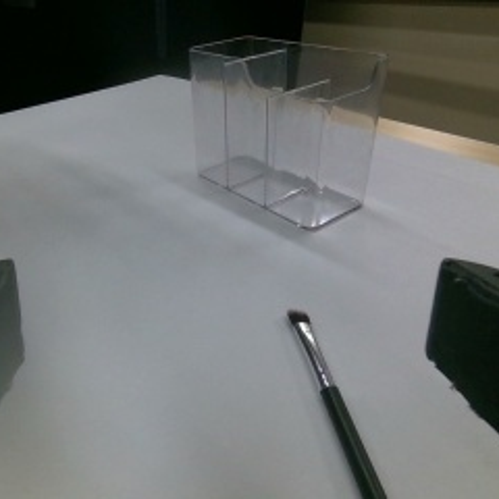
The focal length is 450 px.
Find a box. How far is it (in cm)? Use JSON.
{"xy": [285, 129], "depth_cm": 27.4}
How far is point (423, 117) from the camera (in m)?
1.430
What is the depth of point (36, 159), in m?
0.441
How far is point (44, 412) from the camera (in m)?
0.192
